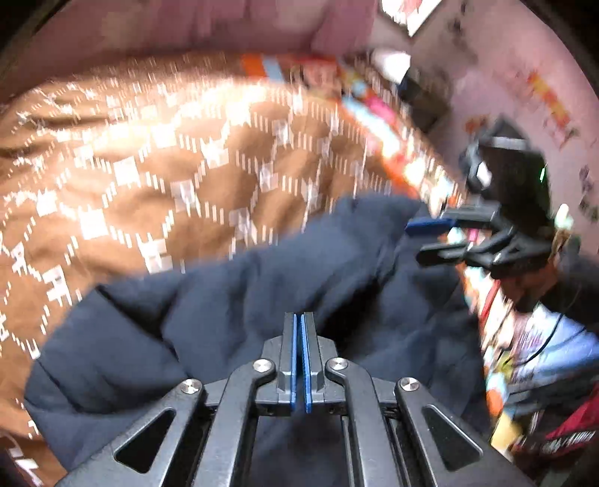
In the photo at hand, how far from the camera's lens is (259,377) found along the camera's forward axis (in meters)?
0.072

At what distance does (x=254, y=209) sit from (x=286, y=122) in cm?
16.1

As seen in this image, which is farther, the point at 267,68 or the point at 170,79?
the point at 267,68

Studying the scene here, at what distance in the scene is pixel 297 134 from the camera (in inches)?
12.42

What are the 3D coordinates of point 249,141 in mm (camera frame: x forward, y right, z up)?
(278, -63, 155)

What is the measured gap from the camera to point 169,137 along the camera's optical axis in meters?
0.233

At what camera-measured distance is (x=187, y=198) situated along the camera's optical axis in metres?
0.227

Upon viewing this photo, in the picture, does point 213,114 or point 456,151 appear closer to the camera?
point 213,114

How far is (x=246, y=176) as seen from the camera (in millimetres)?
268

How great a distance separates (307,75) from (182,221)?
2.660ft

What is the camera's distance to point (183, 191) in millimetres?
227

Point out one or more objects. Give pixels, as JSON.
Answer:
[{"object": "garment", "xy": [262, 299]}]

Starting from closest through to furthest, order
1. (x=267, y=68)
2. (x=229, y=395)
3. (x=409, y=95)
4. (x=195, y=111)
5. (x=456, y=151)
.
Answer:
(x=229, y=395) < (x=195, y=111) < (x=267, y=68) < (x=409, y=95) < (x=456, y=151)

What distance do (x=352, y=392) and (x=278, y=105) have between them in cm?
38.3

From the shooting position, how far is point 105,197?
0.174m

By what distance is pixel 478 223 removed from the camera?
15.4cm

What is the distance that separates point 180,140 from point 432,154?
109.9 centimetres

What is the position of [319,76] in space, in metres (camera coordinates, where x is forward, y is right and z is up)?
(0.702, 0.089, 0.712)
